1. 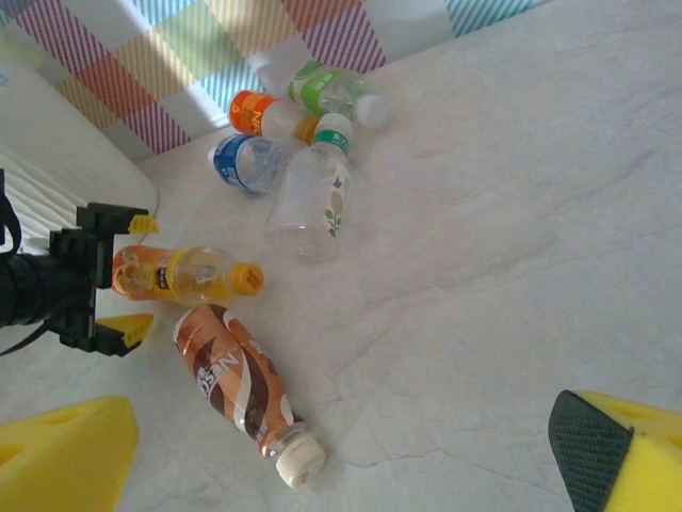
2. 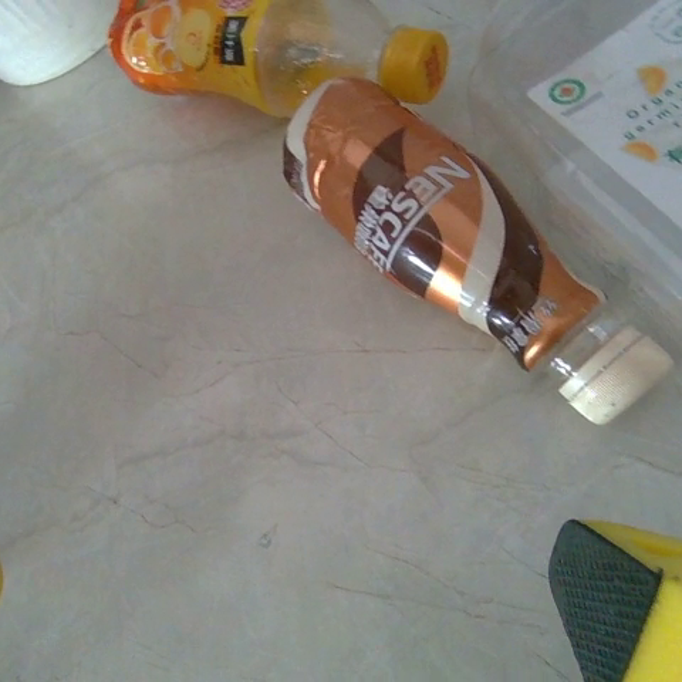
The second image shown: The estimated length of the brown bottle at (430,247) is 16.2 centimeters.
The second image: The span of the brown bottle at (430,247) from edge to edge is 4.5 centimeters.
